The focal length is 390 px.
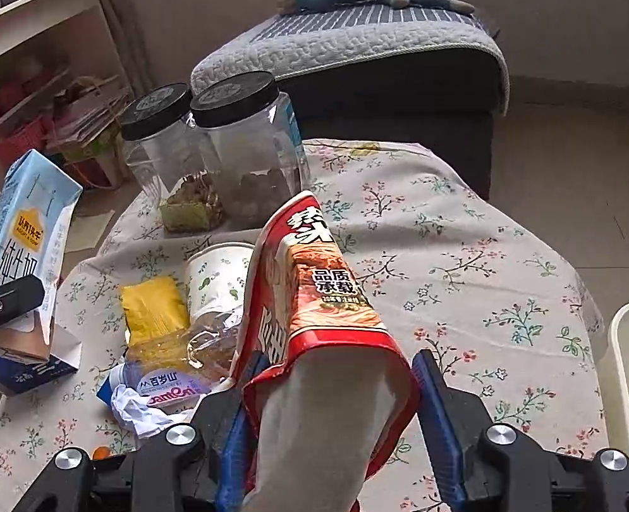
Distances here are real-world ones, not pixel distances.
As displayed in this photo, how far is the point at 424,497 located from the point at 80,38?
157.3 cm

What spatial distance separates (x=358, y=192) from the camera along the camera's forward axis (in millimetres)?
442

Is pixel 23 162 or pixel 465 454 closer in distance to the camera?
pixel 465 454

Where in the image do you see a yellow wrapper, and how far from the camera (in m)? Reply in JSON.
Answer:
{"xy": [154, 311], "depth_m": 0.339}

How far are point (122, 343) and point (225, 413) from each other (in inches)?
13.12

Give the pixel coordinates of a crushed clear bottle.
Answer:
(173, 380)

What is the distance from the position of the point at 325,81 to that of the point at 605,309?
2.035 ft

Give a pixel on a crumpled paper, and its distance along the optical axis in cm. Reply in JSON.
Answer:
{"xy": [137, 412], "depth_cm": 21.2}

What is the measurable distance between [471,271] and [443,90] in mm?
368

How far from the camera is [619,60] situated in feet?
2.884

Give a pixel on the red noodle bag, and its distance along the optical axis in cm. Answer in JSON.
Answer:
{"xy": [318, 359], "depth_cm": 8.2}

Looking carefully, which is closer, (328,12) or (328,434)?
(328,434)

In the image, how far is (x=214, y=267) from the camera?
34.0cm

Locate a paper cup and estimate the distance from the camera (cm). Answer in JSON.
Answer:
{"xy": [217, 278], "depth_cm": 32.9}

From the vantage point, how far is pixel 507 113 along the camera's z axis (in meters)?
1.056

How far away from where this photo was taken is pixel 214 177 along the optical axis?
1.341 ft

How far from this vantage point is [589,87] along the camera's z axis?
3.218ft

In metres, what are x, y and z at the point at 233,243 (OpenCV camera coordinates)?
(-0.075, -0.011, 0.358)

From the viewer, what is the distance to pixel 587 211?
0.701 metres

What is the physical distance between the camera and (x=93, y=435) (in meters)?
0.293

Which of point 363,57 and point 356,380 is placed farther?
point 363,57

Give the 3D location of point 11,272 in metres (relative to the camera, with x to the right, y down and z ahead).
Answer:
(-0.166, 0.007, 0.165)
